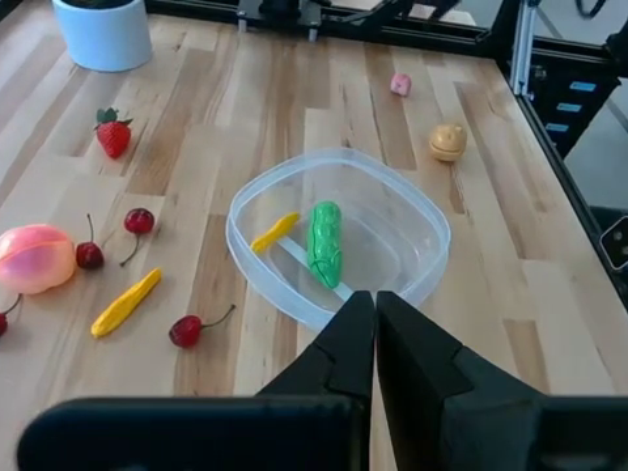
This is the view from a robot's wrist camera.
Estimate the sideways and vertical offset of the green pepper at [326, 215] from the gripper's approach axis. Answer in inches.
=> It's 1.0 inches left and 2.2 inches down.
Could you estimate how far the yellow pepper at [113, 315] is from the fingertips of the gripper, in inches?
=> approx 11.0 inches
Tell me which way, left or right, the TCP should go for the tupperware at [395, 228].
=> Right, judging by the image.
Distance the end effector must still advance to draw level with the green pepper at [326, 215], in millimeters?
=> The green pepper at [326, 215] is 278 millimeters ahead.
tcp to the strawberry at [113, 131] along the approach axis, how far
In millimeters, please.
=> About 336 millimeters, forward only.
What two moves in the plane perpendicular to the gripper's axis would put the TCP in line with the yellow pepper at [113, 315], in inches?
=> Move 7.2 inches left and 4.2 inches down.
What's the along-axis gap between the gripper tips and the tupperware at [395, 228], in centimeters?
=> The tupperware at [395, 228] is 31.3 centimeters ahead.
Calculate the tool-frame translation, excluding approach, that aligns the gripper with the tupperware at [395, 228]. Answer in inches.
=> It's 1.7 inches right and 3.2 inches down.
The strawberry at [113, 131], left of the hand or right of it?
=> Confirmed: left.
